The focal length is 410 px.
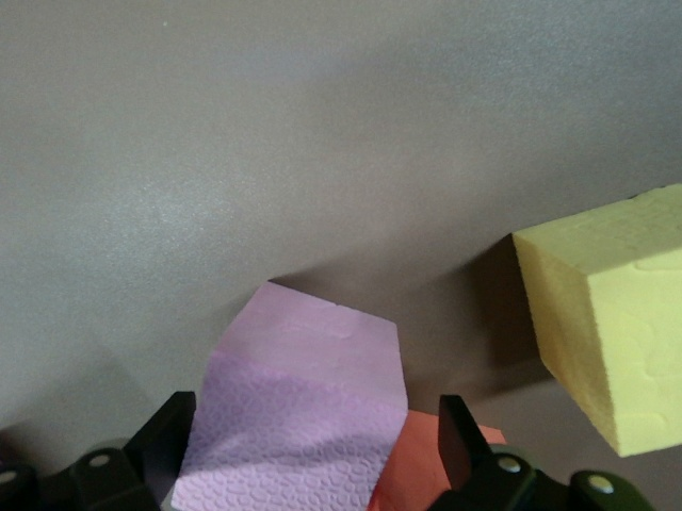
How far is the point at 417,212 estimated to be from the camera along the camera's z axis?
6.50 inches

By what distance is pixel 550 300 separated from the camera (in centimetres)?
14.5

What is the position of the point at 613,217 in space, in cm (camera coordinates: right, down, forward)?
(9.6, -1.5, 14.6)

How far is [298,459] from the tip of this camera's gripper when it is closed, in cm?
4.3

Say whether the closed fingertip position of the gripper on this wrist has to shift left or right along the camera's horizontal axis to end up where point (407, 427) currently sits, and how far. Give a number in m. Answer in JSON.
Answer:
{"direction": "right", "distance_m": 0.037}

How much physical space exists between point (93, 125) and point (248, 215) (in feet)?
0.232

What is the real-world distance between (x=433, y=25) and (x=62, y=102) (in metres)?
0.146

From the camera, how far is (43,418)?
0.202 meters

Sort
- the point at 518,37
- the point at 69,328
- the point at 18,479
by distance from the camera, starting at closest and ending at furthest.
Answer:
the point at 18,479
the point at 518,37
the point at 69,328

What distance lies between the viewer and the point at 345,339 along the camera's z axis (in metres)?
0.148

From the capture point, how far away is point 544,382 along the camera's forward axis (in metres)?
0.182

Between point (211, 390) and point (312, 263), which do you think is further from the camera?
point (312, 263)

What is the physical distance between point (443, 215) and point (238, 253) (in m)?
0.086

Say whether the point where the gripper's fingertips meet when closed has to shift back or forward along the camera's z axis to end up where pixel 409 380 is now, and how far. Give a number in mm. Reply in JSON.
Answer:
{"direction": "forward", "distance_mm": 21}

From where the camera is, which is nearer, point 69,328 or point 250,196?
point 250,196

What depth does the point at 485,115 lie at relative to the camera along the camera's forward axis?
154 mm

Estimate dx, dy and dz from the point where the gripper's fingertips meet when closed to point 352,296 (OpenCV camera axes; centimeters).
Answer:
(1.4, -4.7, 1.2)

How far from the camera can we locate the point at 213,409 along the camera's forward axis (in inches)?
4.71

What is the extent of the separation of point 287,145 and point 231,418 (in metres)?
0.101

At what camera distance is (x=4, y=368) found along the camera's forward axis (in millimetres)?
195

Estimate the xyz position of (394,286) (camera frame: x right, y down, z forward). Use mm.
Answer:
(21, 11, 174)

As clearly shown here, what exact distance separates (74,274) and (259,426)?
12.0 cm

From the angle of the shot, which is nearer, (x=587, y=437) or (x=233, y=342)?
(x=233, y=342)

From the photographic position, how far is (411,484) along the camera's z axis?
0.145m

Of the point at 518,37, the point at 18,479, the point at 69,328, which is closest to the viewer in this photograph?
the point at 18,479

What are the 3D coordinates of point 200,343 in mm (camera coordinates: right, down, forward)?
(-65, 38, 186)

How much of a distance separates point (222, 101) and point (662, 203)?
164mm
